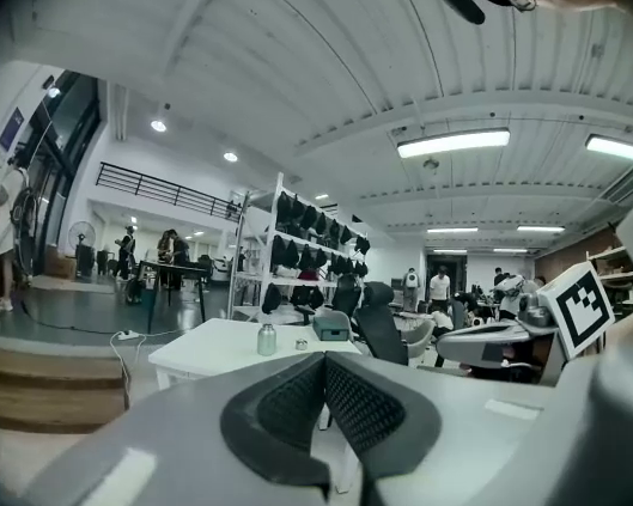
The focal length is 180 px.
So how far away from us is the spot at 442,215 in this picture? Measure in feet.
=> 13.2
How far into the scene is the spot at 351,156, counting from the camera? Measure in feet.
=> 8.5
Please estimate how far the spot at 293,233 lies from the spot at 351,119. Measure in feet.
=> 5.1
Tell which is farther away: the spot at 293,233 or the spot at 284,237.
=> spot at 293,233
Depth reading at the spot at 345,273? Measure in feet.
=> 8.1
How far off is the spot at 351,119 from whoever took this picture? Measure in feet.
=> 6.2
Range to the spot at 339,286? Measure in feet.
=> 5.6
How far is it from the spot at 284,237 over to the spot at 351,156? Measure in feet.
=> 6.1
